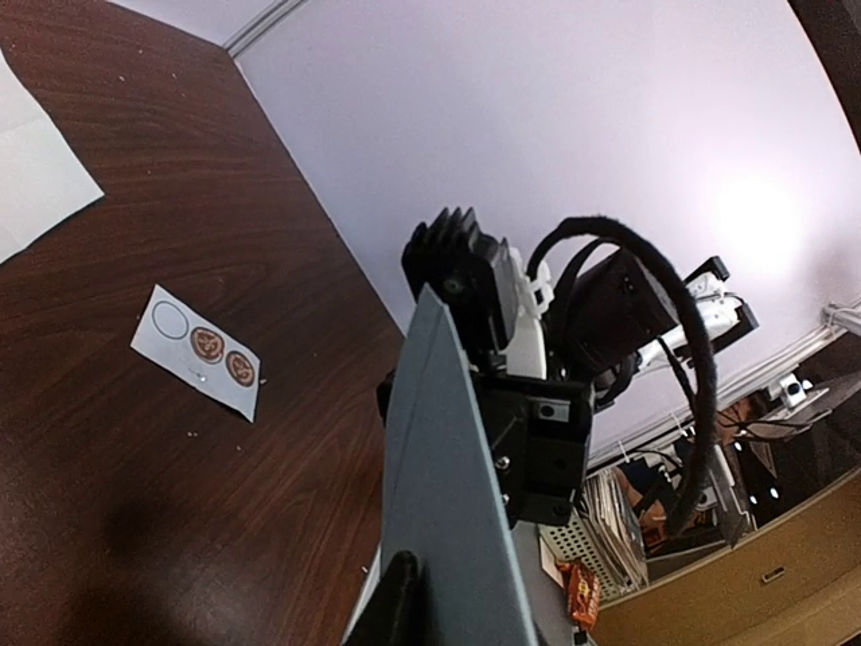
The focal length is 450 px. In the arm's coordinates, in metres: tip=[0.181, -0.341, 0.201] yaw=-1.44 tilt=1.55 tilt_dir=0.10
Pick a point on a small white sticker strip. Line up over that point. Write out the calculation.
Small white sticker strip: at (178, 339)
Spot straight below the gripper: below the image
Gap right in the image: about -0.074 m
Gap up in the image: about 0.201 m
Image right, in the arm's axes = (cos(yaw), sin(yaw)) = (cos(-1.44), sin(-1.44)) = (0.130, -0.991)
Image up, in the arm's axes = (-sin(yaw), cos(yaw)) = (0.991, 0.130)
Move = gap right * image right + gap up * image up = -0.074 * (0.130, -0.991) + 0.201 * (0.991, 0.130) = (0.190, 0.099) m
New position = tip + move = (0.181, -0.341) + (0.190, 0.099) = (0.371, -0.242) m
Distance to move = sqrt(0.190^2 + 0.099^2) = 0.214 m
Already lined up (within 0.02 m)? 0.214 >= 0.02, so no
